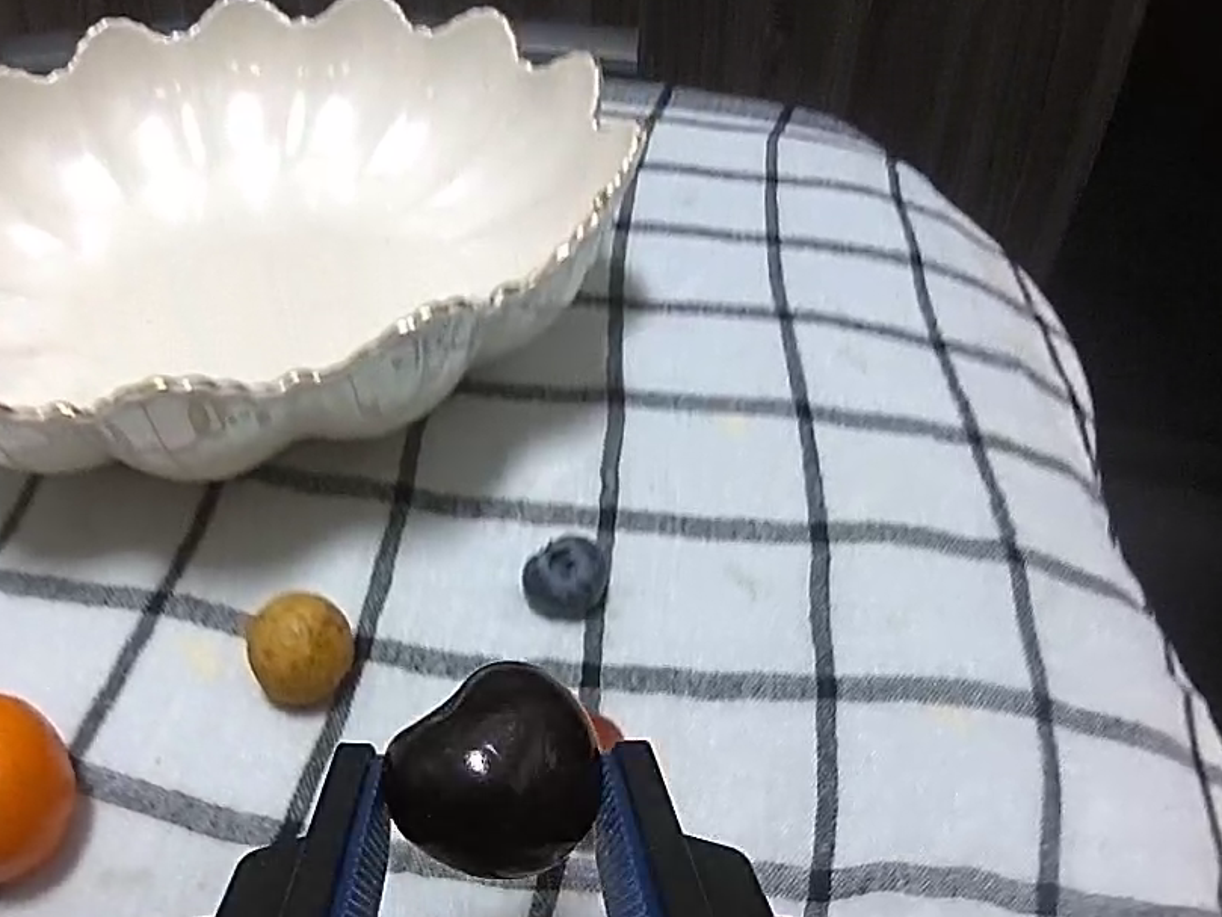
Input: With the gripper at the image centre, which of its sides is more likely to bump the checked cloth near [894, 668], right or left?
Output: Right
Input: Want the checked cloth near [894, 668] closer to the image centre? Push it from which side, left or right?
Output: Right
